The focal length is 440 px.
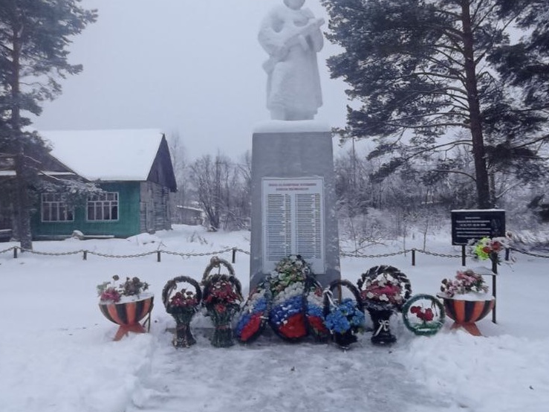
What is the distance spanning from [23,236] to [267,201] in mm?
13211

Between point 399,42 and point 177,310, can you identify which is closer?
point 177,310

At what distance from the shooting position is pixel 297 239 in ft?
21.7

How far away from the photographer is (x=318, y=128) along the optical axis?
6.71 m

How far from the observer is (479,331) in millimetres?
5495

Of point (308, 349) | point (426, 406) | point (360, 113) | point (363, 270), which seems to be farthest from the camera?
point (360, 113)

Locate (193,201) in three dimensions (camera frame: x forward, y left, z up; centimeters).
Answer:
(6342, 1145, 57)

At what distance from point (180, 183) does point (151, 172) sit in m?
37.3

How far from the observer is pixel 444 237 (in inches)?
960

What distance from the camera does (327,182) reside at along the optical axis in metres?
6.64

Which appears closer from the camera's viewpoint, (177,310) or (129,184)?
(177,310)

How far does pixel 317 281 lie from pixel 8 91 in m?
14.8

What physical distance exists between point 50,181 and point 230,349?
15.2 m

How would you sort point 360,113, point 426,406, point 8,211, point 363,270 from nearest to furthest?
1. point 426,406
2. point 363,270
3. point 360,113
4. point 8,211

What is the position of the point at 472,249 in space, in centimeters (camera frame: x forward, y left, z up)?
(626, -284, -62)

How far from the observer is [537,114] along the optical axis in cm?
1356

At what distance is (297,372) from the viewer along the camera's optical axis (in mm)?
4615

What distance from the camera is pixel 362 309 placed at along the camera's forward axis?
5.61m

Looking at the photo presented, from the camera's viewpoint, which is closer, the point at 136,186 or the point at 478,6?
the point at 478,6

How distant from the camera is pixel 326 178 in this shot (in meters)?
6.65

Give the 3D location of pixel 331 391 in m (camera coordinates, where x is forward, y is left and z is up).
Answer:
(4.14, -0.54, -1.74)

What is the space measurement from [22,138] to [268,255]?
41.2 feet

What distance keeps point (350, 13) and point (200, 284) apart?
1041 cm
